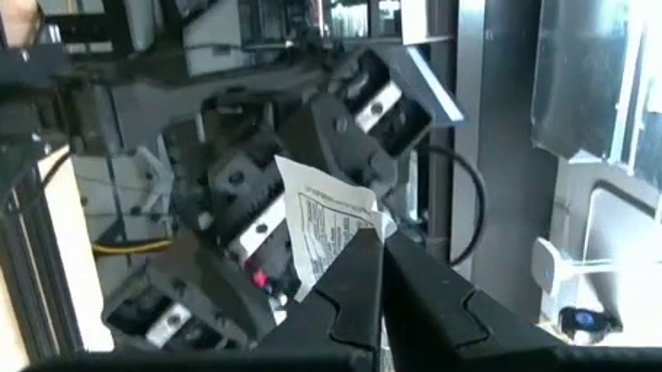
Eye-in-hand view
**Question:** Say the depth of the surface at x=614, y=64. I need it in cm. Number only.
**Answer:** 238.2

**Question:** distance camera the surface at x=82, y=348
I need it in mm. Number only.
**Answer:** 623

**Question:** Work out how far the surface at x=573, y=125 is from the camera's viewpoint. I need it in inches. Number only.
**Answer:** 109.3

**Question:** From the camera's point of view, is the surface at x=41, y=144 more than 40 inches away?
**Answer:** No.

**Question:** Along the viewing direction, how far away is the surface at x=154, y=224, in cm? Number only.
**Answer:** 338.6

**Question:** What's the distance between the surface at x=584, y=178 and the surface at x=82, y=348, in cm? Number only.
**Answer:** 318.2

